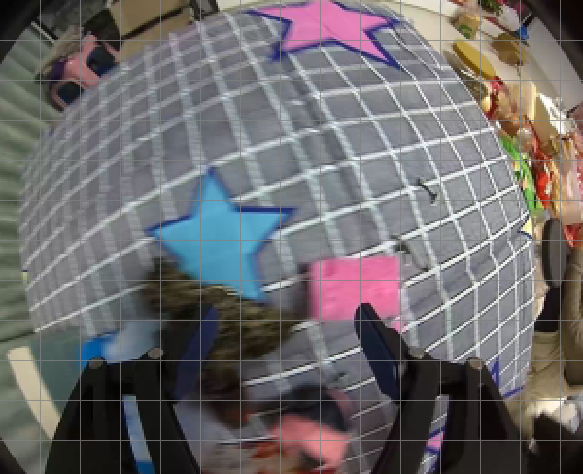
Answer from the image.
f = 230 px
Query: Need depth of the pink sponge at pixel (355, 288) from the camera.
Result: 6.4 in
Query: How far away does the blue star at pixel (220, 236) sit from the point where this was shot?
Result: 7.2 in
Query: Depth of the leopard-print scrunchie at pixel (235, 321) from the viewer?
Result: 5.8 in
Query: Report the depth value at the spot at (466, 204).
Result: 7.1 in
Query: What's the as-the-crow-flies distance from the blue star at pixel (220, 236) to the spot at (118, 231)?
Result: 4.6 in
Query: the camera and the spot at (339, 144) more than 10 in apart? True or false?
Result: false
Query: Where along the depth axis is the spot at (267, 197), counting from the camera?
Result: 7.3 in
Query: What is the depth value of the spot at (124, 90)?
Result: 7.7 in
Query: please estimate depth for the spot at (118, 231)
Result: 7.2 in
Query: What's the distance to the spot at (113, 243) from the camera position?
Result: 7.2 in
